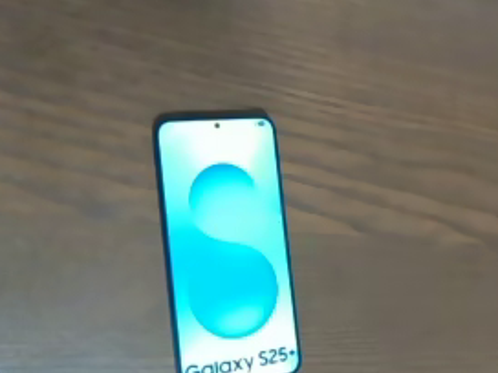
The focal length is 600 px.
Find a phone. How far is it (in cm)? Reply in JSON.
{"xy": [218, 176], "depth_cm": 34.7}
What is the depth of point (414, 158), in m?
0.420
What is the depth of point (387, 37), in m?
0.421
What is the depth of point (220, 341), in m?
0.339
